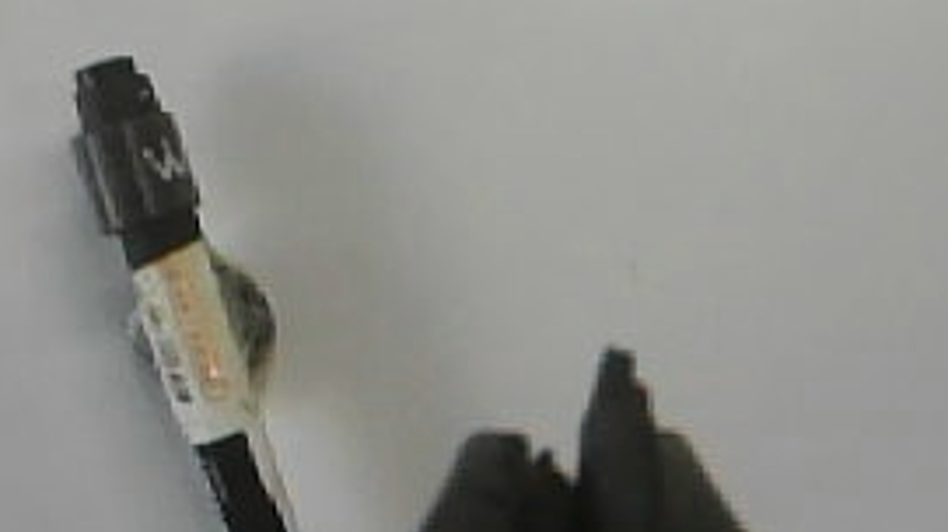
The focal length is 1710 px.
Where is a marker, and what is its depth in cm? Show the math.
Location: (134, 162)
Edge pixels: (161, 380), (244, 353)
Span in the image = √((244 − 161)² + (380 − 353)²) = 87 px
Actual span ≈ 1.8 cm
Distance from the camera = focal length × actual span / span in the image = 1710 × 1.8 / 87 = 35.4 cm
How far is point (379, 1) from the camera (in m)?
0.384
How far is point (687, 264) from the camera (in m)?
0.389
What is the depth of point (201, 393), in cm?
35.8
